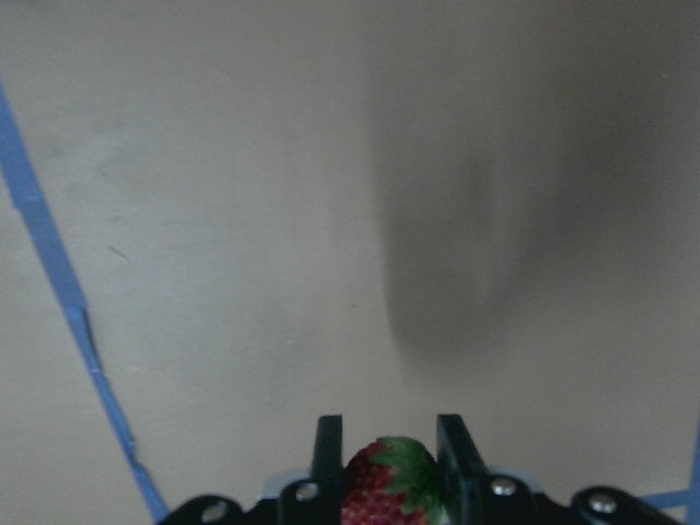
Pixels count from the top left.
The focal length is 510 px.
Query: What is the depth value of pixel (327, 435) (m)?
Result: 0.143m.
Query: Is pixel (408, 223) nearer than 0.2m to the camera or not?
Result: Yes.
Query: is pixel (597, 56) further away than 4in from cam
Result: Yes.
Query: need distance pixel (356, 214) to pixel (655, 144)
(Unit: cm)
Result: 10.0cm.
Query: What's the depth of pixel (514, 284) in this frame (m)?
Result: 0.184m.
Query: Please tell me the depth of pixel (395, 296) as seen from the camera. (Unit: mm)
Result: 184mm.
